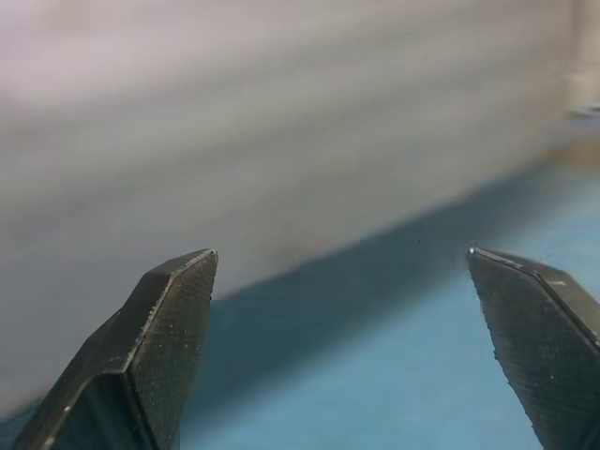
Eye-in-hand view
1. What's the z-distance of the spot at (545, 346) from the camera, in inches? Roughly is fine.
3 in
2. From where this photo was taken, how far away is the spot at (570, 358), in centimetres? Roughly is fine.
6 cm
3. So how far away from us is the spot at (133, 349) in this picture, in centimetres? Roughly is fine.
6 cm
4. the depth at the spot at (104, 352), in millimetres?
61 mm
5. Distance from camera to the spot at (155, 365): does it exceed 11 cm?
no
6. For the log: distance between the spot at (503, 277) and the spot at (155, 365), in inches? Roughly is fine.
3 in
